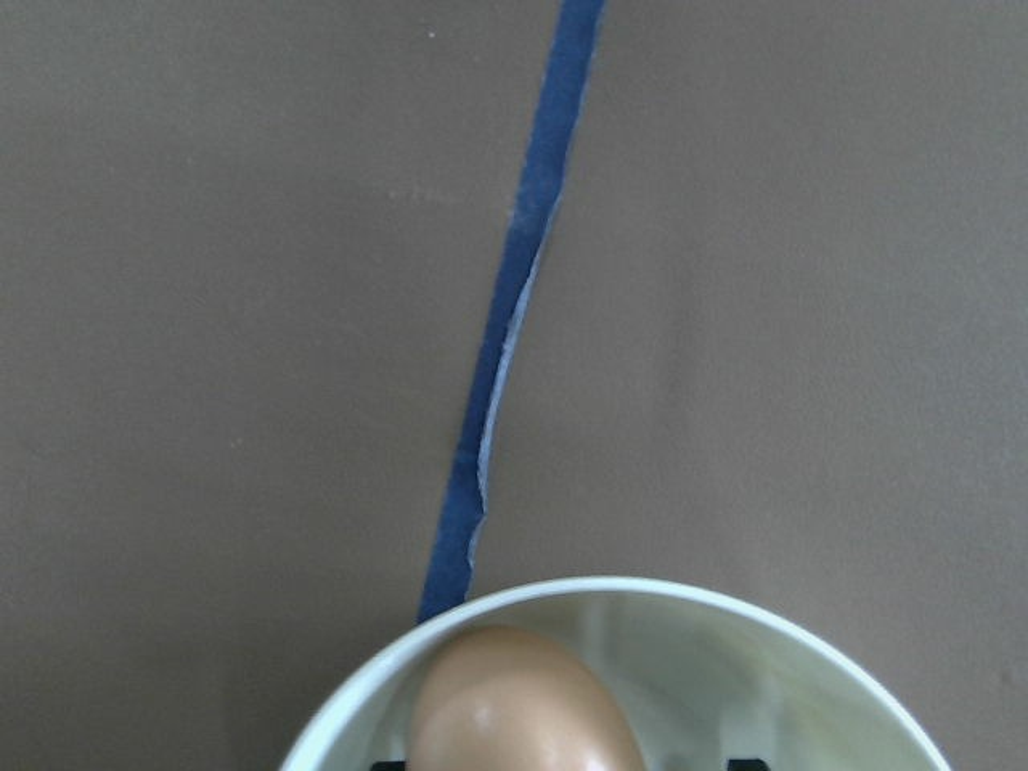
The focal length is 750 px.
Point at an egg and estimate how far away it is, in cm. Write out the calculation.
Position in the image: (505, 702)
Edge pixels: (416, 698), (612, 698)
Span in the image = 612 − 416 = 196 px
Actual span ≈ 3.7 cm
Depth = focal length × actual span / span in the image = 750 × 3.7 / 196 = 14.2 cm
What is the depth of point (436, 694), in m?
0.137
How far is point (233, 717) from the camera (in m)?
0.171
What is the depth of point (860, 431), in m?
0.164
